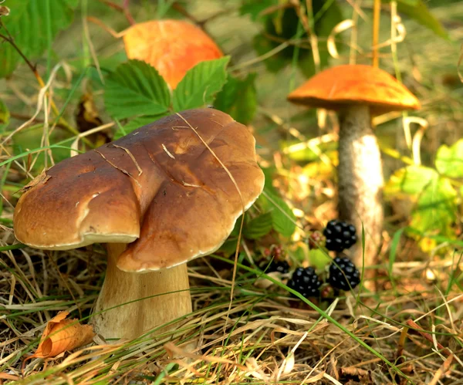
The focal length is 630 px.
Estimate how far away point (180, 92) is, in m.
0.37
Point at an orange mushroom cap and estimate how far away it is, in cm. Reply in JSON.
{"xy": [356, 90], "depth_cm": 38.9}
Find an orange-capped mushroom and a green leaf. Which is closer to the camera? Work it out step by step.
Orange-capped mushroom: pixel (357, 140), depth ≈ 43.0 cm
Green leaf: pixel (136, 91), depth ≈ 37.9 cm
Comparison: 37.9 < 43.0
Answer: green leaf
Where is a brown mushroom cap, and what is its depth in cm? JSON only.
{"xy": [148, 192], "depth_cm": 29.3}
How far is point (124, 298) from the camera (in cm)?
31.7
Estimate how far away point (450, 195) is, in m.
0.41
